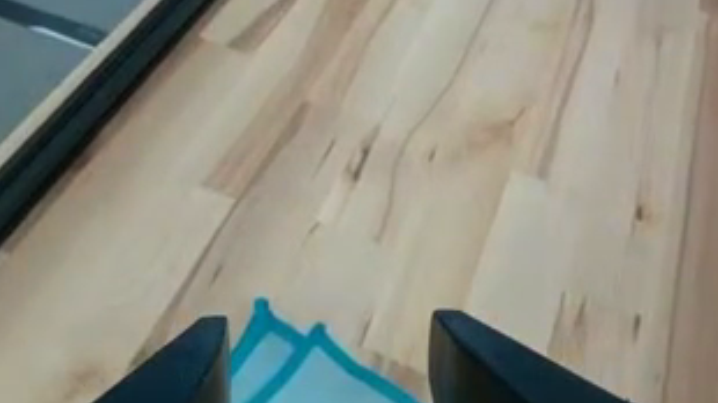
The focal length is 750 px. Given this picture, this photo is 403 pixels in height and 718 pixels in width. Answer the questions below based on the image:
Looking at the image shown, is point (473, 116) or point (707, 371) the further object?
point (473, 116)

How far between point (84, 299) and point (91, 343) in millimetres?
26

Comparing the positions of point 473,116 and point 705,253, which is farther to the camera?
point 473,116

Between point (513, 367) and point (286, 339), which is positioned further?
point (286, 339)

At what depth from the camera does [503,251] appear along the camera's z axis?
417 millimetres

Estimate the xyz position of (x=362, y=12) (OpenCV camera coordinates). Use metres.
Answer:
(0.001, -0.134, 0.542)

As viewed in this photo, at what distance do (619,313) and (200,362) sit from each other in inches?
13.80

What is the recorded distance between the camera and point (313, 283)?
15.18 inches

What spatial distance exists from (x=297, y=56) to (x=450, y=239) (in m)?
0.171

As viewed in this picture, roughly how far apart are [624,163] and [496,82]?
95mm

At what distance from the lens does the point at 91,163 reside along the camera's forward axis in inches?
16.37

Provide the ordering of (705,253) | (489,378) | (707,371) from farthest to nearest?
1. (705,253)
2. (707,371)
3. (489,378)

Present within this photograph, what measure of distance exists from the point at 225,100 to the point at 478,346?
39.1 cm

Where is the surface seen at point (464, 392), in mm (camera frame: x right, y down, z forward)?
(13, 23, 94)

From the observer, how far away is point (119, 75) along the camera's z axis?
45.0 cm

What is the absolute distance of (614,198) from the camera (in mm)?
454

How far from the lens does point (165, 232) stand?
39.2 centimetres

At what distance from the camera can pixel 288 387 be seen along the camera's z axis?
325 millimetres

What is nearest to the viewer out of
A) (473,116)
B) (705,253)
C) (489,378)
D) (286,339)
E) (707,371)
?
(489,378)

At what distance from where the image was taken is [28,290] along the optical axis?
0.356 metres

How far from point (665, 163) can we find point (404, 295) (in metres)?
0.197

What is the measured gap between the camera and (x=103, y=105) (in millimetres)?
437

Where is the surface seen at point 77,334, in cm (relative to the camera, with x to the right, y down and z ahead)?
(-13.5, 6.4, 34.5)
